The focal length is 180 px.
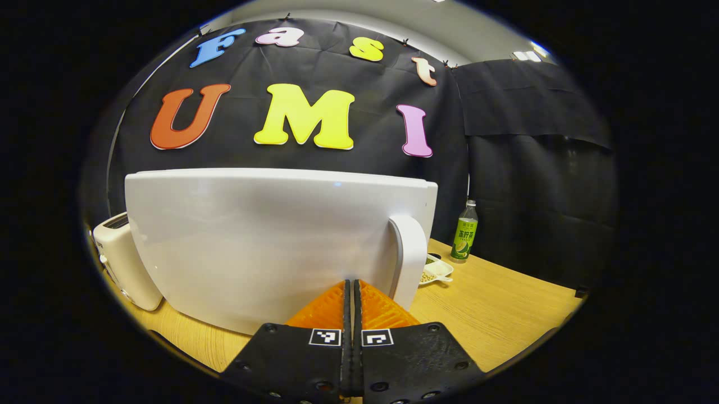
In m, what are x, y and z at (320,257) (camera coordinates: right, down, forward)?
(-0.030, 0.049, 0.137)

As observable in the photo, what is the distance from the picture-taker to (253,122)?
459 millimetres

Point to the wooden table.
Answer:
[494, 315]

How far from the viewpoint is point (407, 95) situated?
2.283ft

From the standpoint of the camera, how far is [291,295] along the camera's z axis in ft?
0.438

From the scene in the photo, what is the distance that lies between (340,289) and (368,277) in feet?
0.114

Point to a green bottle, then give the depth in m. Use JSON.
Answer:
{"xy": [465, 230], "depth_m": 0.424}

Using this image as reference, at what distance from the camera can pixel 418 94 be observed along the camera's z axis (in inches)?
28.44

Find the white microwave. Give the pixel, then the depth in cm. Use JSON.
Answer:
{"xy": [269, 241], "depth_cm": 12.1}

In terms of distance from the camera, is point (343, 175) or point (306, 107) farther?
point (306, 107)

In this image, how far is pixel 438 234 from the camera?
825mm

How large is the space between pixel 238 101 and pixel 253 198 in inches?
23.49

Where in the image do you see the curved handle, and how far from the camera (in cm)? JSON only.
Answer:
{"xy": [409, 260], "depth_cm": 12.7}

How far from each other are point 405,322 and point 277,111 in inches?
26.39

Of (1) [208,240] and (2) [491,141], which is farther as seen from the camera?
(2) [491,141]

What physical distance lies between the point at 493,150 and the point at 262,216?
107.1cm

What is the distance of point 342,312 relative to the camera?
91mm

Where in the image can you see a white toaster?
(121, 264)

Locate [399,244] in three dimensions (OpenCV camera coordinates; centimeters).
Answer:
(3.2, 3.5, 13.2)

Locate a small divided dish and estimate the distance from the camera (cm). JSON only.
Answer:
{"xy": [435, 269], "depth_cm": 38.7}

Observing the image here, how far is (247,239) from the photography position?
0.114 m

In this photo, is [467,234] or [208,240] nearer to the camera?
[208,240]

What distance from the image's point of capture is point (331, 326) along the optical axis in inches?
2.98
